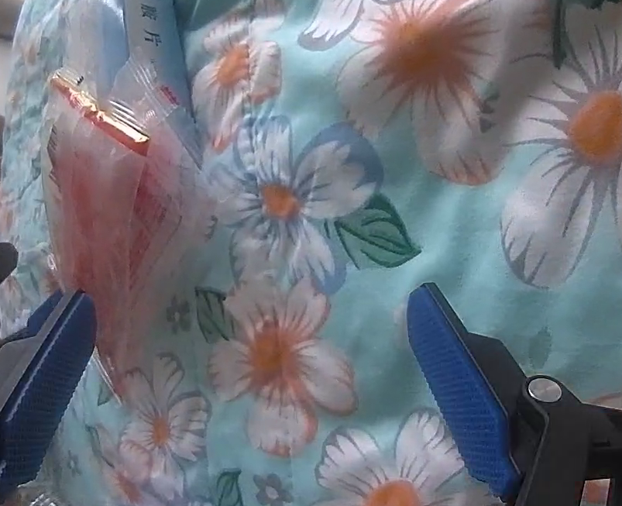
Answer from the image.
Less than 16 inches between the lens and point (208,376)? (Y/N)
Y.
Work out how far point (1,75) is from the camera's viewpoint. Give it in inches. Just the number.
42.4
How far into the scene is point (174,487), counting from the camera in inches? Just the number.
7.9
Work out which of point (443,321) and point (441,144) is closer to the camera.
point (443,321)
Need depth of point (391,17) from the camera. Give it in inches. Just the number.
5.3
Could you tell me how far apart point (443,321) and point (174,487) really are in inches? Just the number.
6.5
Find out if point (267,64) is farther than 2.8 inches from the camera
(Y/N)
Y.
